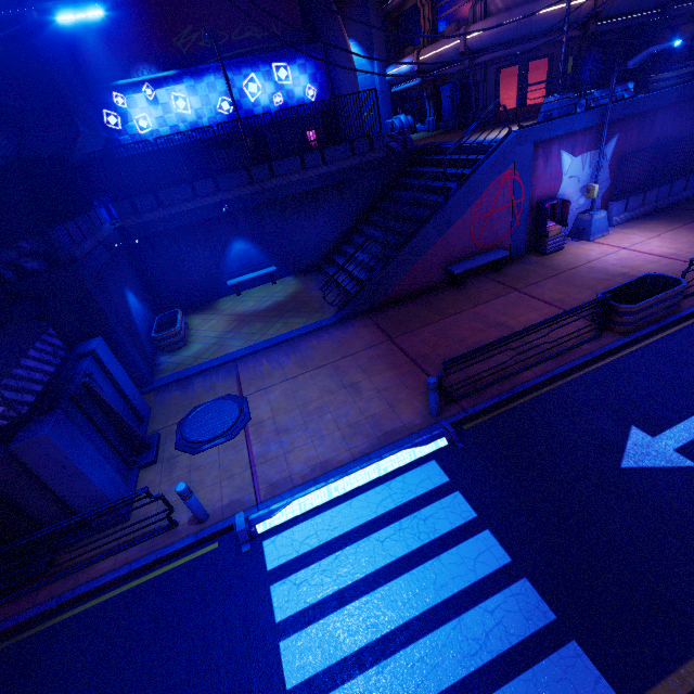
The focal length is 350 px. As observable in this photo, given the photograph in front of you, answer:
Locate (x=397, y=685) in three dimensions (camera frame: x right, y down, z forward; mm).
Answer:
(668, 4490, 4598)

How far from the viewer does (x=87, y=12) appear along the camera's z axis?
19.6ft

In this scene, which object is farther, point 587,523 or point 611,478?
point 611,478

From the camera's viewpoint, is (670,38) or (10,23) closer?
(10,23)

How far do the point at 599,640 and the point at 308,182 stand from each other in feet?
56.8

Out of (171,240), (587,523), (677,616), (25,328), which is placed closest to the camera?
(677,616)

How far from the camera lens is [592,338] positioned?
30.2 ft

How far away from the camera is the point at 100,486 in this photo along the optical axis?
6887 mm

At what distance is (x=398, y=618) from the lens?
5.20 m

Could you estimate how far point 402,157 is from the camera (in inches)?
683

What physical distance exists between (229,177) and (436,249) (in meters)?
9.59

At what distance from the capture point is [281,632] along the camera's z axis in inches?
211

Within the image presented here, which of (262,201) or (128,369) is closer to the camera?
(128,369)

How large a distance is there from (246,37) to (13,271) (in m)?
17.7

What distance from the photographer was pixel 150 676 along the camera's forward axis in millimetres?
5234

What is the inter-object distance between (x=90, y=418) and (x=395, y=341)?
26.9 feet

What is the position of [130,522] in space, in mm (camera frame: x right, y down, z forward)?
(-4610, 3732, 7395)

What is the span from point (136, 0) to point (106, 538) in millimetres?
23312

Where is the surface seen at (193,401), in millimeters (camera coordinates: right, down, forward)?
(-4691, 1674, 10609)

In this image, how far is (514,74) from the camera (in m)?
19.0

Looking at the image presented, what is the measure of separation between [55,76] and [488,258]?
17881mm

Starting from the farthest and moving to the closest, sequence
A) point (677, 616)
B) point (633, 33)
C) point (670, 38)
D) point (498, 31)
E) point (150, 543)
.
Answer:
point (670, 38) > point (633, 33) > point (498, 31) > point (150, 543) > point (677, 616)

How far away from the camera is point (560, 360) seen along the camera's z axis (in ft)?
29.0
